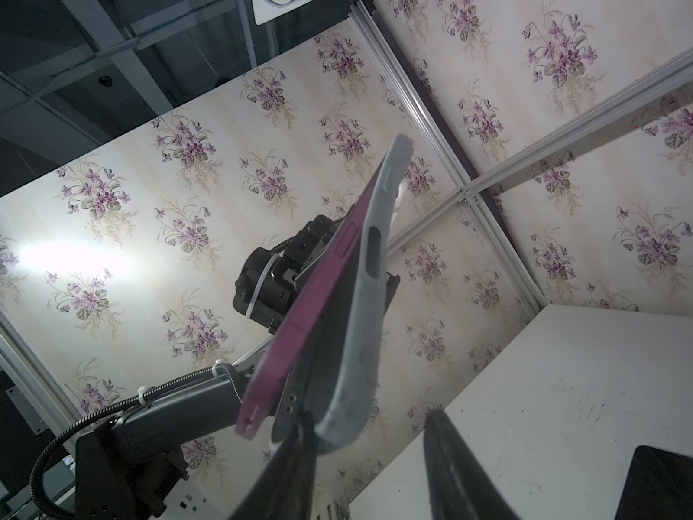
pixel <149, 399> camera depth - 35.4 centimetres
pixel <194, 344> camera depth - 69.7 centimetres
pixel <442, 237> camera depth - 81.5 centimetres
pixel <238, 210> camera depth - 73.6 centimetres
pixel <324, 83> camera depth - 78.9 centimetres
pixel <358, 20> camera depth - 79.1 centimetres
